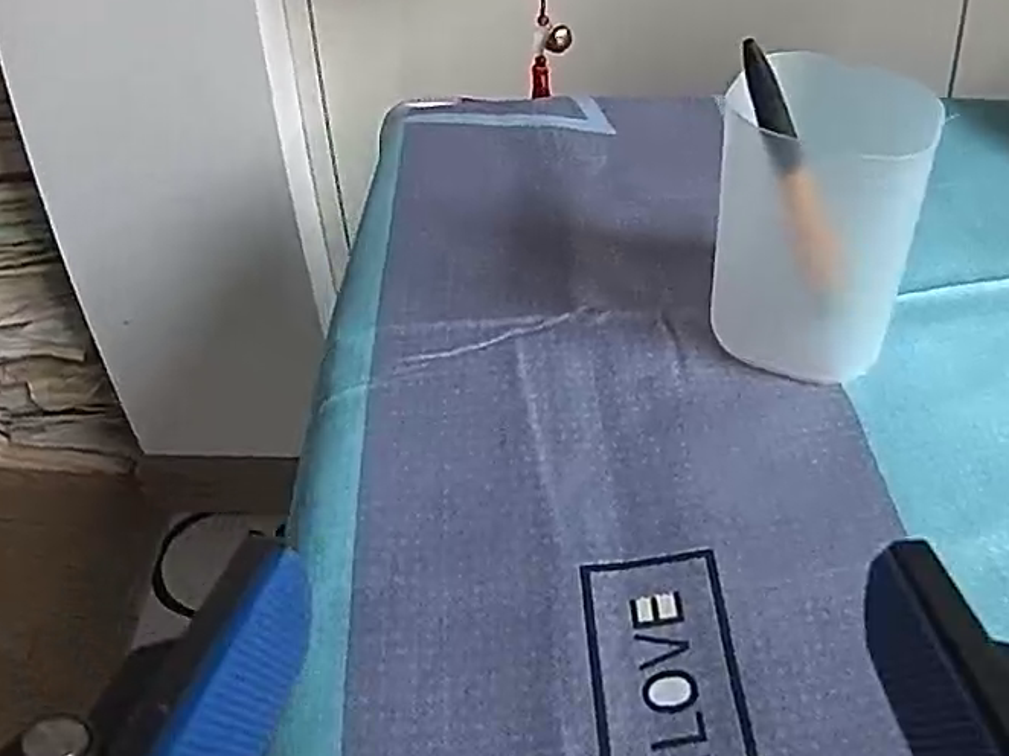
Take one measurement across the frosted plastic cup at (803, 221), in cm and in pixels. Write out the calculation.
Actual span ≈ 11.2 cm
Endpoints: (764, 368), (845, 65)
Span in pixels = sqrt((845 - 764)^2 + (368 - 65)^2) = 314 px
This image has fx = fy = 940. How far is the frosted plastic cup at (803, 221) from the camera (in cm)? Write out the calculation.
Depth = focal length * actual span / span in pixels = 940 * 11.2 / 314 = 33.5 cm
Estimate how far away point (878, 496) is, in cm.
28.5
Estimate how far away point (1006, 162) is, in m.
0.456
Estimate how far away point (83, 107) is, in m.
0.642
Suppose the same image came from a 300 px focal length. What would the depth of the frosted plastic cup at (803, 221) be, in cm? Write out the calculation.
Depth = focal length * actual span / span in pixels = 300 * 11.2 / 314 = 10.7 cm
